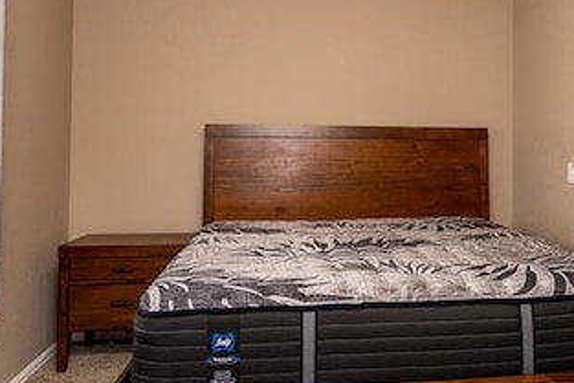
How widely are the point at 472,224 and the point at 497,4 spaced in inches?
66.0

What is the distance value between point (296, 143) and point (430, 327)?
229cm

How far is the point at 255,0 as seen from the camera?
4115 millimetres

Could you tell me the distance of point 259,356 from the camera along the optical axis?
1.89 metres

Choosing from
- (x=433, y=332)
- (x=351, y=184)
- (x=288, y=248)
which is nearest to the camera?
(x=433, y=332)

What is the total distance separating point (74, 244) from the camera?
364 centimetres

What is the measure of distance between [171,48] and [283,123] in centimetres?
86

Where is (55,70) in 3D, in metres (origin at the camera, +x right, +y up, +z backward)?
(-1.31, 0.71, -3.84)

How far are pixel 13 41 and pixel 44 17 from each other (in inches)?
17.0

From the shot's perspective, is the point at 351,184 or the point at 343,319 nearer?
the point at 343,319

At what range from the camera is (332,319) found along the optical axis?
1903mm

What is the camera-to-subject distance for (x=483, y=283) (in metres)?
1.98

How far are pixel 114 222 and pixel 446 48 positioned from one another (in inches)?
98.2

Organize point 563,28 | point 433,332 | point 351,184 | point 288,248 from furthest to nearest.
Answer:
1. point 351,184
2. point 563,28
3. point 288,248
4. point 433,332

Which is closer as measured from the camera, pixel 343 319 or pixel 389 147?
pixel 343 319

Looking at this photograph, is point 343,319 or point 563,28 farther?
point 563,28

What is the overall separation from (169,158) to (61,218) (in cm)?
72

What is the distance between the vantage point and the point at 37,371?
11.9ft

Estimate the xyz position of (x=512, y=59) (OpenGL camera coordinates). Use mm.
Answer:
(1617, 952, -4163)

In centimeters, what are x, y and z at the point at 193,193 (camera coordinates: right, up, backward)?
(-58, -1, -416)

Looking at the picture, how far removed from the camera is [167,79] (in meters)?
4.14

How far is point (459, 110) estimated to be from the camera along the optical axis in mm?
4165

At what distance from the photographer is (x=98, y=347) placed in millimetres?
4005
